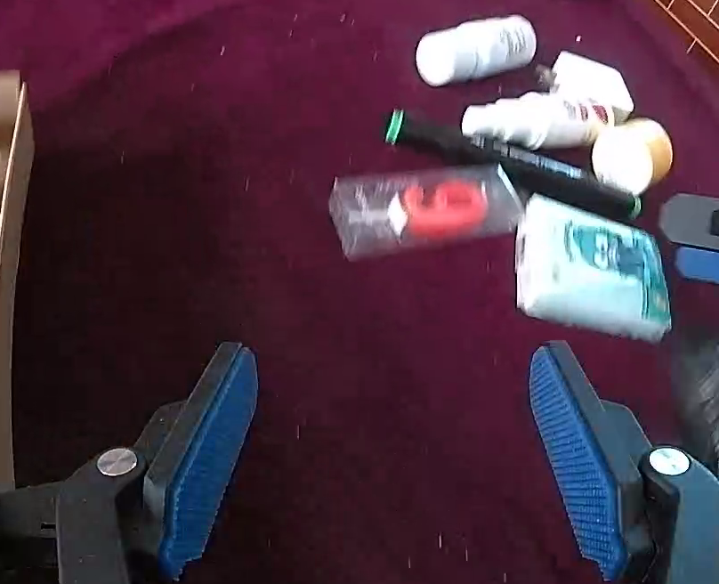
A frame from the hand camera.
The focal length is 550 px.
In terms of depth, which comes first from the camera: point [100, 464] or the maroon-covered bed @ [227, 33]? Point [100, 464].
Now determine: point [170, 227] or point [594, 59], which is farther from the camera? Point [594, 59].
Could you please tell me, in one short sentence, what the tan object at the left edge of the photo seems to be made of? It seems to be made of cardboard.
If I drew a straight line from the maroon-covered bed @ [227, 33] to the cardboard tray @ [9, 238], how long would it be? Approximately 179 millimeters.
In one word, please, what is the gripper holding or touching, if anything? Nothing
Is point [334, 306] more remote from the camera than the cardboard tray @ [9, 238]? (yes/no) Yes.
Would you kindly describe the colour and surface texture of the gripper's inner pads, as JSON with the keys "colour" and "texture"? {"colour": "blue", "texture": "ridged"}
